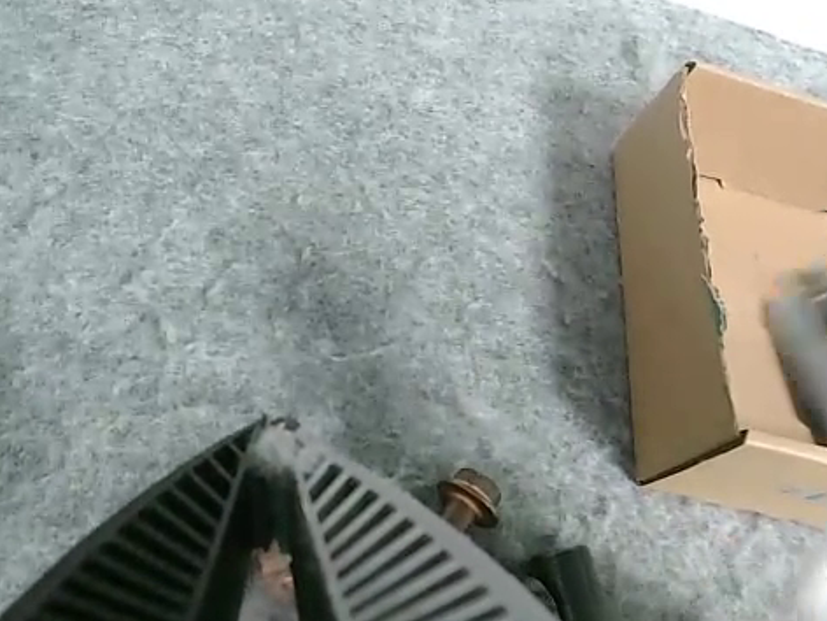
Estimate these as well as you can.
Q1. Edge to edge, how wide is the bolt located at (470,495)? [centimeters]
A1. 1.8 centimeters

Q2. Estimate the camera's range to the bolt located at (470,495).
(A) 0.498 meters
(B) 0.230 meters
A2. (B)

